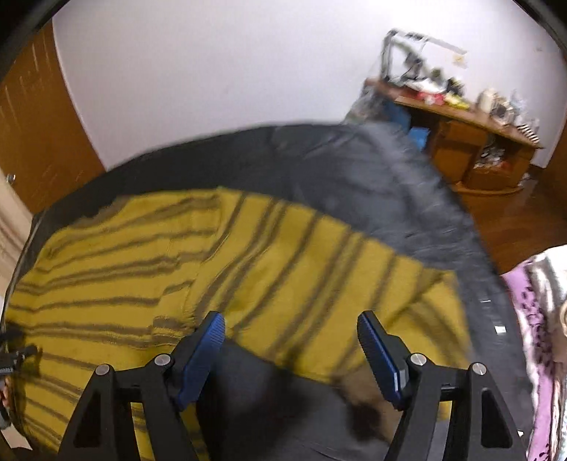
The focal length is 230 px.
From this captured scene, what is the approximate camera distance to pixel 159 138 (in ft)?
4.423

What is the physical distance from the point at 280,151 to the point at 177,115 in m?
1.285

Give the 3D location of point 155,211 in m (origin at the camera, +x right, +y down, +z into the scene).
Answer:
(-0.200, -0.033, 0.311)

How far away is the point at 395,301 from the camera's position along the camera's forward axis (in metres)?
0.197

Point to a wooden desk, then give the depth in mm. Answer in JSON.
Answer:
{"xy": [471, 141], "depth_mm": 974}

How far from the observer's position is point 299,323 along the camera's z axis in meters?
0.193

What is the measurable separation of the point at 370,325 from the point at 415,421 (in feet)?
0.175

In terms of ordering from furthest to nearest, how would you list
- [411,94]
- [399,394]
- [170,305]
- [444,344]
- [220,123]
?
[220,123]
[411,94]
[170,305]
[444,344]
[399,394]

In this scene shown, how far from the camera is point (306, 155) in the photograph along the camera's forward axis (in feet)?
1.215

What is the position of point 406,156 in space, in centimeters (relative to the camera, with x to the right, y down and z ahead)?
(22.5, -14.2, 35.9)

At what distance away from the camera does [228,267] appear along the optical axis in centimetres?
23.4

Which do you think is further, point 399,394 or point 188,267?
point 188,267

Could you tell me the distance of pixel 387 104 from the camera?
1.132 meters

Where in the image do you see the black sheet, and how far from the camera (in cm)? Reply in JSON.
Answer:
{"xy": [342, 171], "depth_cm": 33.7}

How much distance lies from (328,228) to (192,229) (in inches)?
6.72

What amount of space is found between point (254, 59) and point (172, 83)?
1.723 ft

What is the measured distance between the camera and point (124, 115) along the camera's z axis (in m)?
1.137

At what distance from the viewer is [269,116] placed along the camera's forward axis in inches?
53.81

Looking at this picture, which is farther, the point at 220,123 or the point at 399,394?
the point at 220,123
